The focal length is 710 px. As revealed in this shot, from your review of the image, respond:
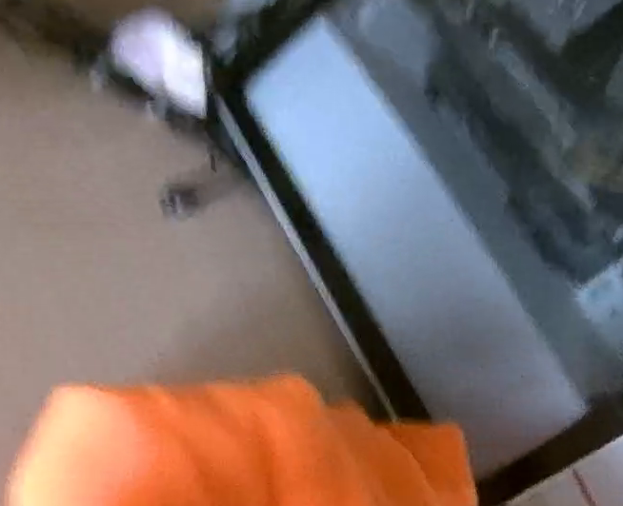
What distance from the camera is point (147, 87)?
0.45 m

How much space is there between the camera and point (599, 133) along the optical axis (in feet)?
1.19

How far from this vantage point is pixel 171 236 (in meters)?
0.39

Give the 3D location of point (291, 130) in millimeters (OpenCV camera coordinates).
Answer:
(-14, -83, 476)

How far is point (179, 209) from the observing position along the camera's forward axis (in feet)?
1.35

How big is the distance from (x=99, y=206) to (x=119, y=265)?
0.131 ft

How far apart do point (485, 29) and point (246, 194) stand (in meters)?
0.19

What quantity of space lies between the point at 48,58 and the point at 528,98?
0.29m

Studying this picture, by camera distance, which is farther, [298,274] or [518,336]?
[298,274]

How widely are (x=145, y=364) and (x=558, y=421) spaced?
8.31 inches

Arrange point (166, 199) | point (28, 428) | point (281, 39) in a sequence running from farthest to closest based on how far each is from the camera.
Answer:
point (281, 39) → point (166, 199) → point (28, 428)

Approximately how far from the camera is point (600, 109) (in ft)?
1.19

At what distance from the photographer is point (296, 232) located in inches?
17.85

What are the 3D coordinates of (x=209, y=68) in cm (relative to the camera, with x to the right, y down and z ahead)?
(-7.1, -12.8, 47.4)

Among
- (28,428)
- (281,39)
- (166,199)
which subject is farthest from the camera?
(281,39)

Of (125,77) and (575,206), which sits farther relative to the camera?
(125,77)

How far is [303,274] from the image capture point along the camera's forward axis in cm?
46.8

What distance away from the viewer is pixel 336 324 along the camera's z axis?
43.6 cm

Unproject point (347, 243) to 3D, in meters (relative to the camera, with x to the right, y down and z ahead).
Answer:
(0.022, -0.006, 0.441)

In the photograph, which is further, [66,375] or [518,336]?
[518,336]

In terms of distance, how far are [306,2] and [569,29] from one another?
18.6cm

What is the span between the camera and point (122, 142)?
414mm

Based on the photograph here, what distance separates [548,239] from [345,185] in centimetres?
13.5
